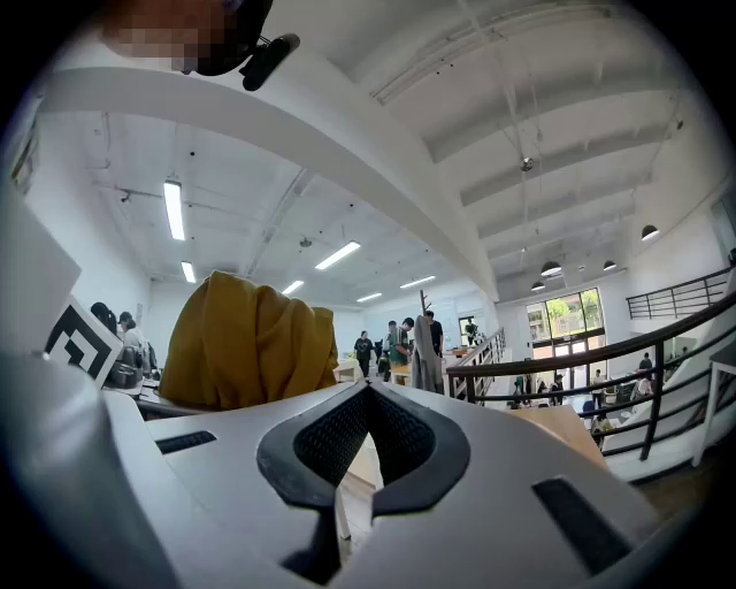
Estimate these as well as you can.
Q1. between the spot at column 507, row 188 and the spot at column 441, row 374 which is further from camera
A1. the spot at column 507, row 188

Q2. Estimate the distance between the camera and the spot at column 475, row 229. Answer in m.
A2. approximately 3.68m

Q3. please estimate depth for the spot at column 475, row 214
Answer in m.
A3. approximately 3.33m

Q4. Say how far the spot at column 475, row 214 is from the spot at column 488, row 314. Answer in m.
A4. approximately 3.09m

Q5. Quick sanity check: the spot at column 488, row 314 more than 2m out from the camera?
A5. yep

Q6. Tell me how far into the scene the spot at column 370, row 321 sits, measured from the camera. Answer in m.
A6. approximately 6.43m

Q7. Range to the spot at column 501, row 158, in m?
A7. approximately 1.98m

